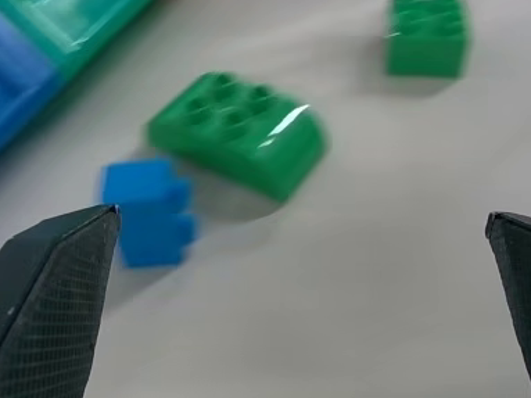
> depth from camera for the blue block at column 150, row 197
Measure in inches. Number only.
5.8
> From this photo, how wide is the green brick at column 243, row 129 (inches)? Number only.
1.4
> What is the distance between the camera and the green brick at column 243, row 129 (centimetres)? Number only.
17.7
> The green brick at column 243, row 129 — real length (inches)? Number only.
2.1
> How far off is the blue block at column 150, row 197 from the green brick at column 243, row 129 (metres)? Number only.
0.043
